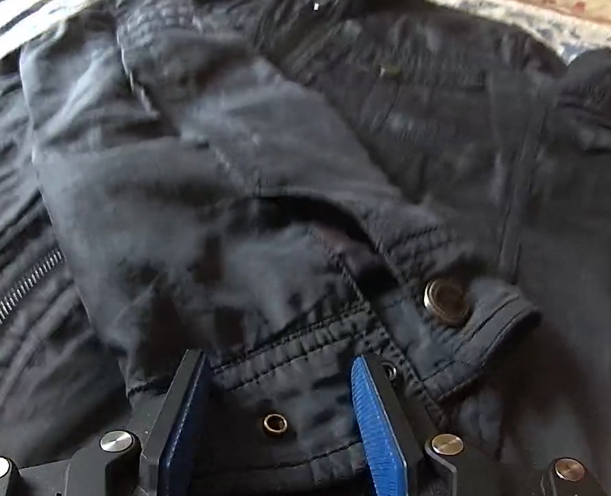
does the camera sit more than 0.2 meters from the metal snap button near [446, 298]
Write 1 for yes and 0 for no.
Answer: 0
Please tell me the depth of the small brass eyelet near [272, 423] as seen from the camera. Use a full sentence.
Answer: Measured from the camera, the small brass eyelet near [272, 423] is 0.105 meters away.
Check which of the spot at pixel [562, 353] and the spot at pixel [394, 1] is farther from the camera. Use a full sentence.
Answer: As for the spot at pixel [562, 353] and the spot at pixel [394, 1], the farther away is the spot at pixel [394, 1].
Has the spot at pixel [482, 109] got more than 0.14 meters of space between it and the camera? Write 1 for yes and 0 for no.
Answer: 1
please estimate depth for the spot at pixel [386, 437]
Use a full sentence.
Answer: From where the picture was taken, the spot at pixel [386, 437] is about 0.079 meters away.
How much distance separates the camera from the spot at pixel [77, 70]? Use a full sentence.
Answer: From the lens, the spot at pixel [77, 70] is about 0.287 meters away.
